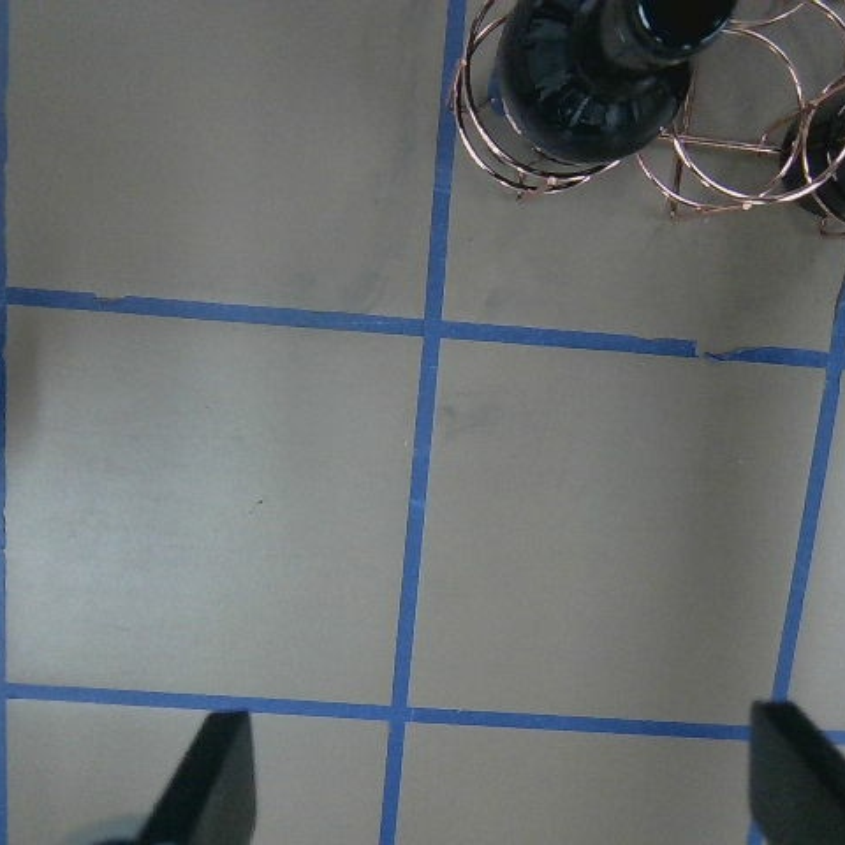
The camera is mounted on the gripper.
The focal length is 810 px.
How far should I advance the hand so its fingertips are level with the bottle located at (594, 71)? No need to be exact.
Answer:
11 cm.
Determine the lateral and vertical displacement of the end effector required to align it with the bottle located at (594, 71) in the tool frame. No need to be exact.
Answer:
4 cm to the right / 16 cm up.
